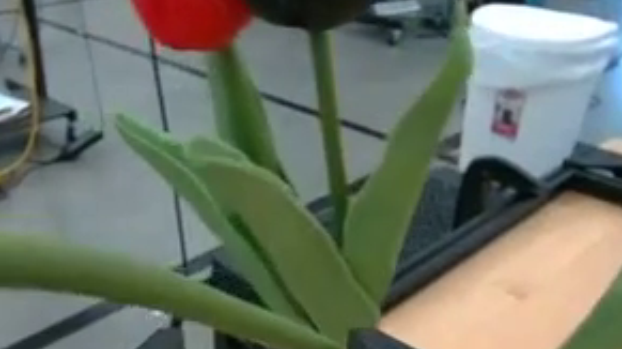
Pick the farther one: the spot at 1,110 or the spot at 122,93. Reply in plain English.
The spot at 122,93 is deeper.
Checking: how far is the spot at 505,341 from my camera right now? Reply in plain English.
Close to 542 millimetres.
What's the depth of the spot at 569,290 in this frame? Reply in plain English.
I'd estimate 612 millimetres.
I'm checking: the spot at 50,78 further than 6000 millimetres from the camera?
No.
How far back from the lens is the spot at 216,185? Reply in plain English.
Looks like 165 millimetres.
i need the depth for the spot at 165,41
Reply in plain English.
Looks like 170 millimetres.
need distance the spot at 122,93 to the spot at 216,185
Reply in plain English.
I get 3619 millimetres.
